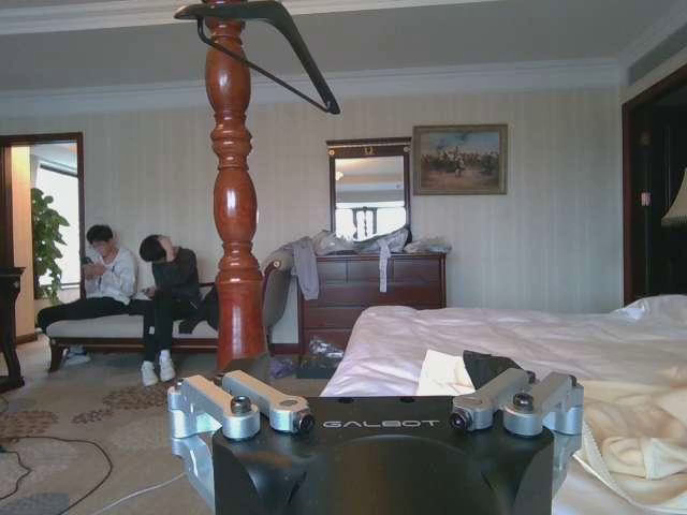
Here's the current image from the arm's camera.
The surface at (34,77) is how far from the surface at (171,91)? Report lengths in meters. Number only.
1.15
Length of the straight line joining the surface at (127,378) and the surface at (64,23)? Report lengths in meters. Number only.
2.58
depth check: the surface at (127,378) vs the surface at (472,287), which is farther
surface at (472,287)
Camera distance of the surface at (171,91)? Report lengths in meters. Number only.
3.93
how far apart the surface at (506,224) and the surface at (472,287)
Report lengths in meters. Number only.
0.61
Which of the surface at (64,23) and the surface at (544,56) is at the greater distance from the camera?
surface at (544,56)
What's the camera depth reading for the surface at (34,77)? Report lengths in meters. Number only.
3.73
